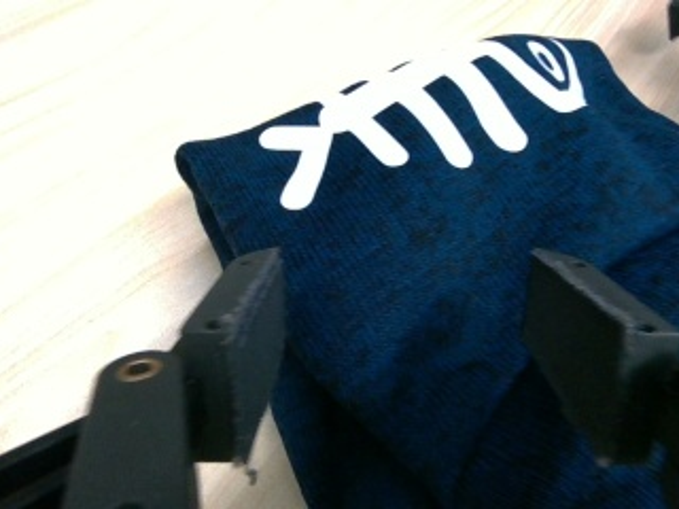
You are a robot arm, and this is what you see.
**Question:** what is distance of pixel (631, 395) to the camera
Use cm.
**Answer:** 6.7 cm

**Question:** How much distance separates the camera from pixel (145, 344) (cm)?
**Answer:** 15.2 cm

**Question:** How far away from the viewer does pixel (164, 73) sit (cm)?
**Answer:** 21.1 cm

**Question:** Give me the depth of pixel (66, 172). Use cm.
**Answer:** 18.0 cm

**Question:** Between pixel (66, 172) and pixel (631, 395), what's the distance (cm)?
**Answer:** 19.4 cm

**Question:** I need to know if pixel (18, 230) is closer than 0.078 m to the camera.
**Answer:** no

